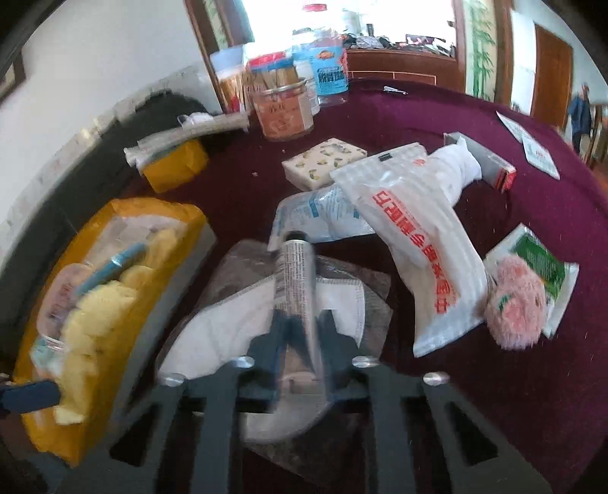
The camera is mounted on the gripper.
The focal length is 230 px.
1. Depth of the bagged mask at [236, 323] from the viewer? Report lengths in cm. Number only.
14.6
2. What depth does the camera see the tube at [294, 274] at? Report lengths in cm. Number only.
13.8
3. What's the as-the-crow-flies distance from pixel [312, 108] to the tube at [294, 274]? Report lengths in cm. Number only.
33.9
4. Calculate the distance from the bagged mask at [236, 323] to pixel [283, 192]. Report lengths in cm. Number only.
13.9
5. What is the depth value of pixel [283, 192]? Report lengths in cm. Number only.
22.9
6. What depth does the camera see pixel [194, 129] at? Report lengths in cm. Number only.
26.6
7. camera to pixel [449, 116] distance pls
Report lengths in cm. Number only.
30.6
